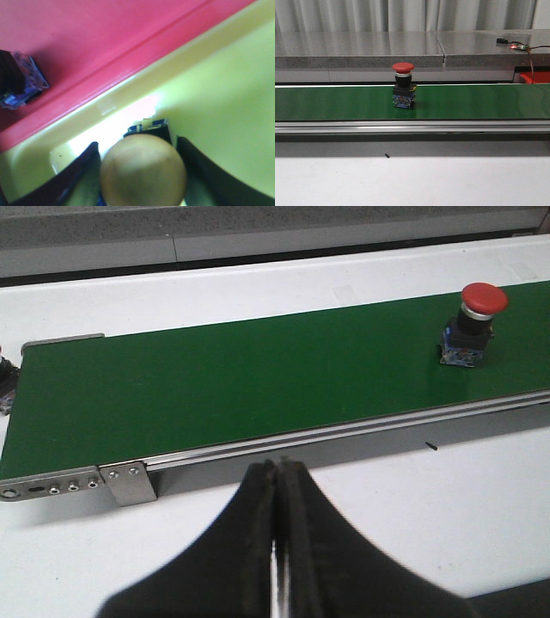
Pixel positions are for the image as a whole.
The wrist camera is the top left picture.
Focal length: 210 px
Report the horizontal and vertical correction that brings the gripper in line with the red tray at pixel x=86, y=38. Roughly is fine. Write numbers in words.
Left by five centimetres, up by six centimetres.
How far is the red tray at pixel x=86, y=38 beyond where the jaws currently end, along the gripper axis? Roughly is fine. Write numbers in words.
Eight centimetres.
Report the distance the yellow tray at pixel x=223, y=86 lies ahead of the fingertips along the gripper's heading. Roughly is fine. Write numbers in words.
Five centimetres.
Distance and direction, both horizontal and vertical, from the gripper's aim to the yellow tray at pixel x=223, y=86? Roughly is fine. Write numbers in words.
Right by six centimetres, up by two centimetres.
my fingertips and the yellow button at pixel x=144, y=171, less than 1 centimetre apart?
Nope.
